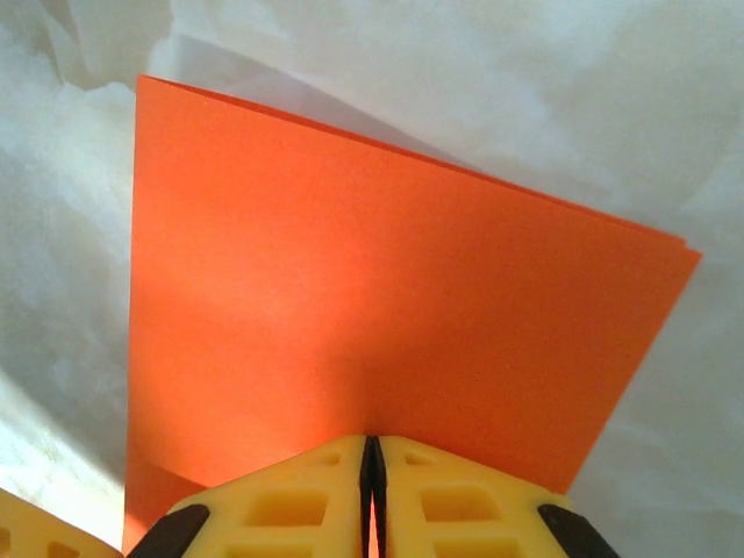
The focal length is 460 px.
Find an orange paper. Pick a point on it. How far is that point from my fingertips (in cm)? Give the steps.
Where the fingertips would meet: pixel (375, 456), depth ≈ 9.3 cm
Orange paper: pixel (337, 284), depth ≈ 8.3 cm
Forward = object depth - fingertip depth = 8.3 - 9.3 = -1.0 cm
Right of the fingertips ≈ -0.7 cm
Down from the fingertips ≈ -3.5 cm
Distance = √(forward² + right² + down²) = √((-1.0)² + (-0.7)² + (-3.5)²) = 3.7 cm
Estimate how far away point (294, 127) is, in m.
0.08
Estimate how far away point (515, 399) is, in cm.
7.7
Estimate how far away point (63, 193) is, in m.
0.12
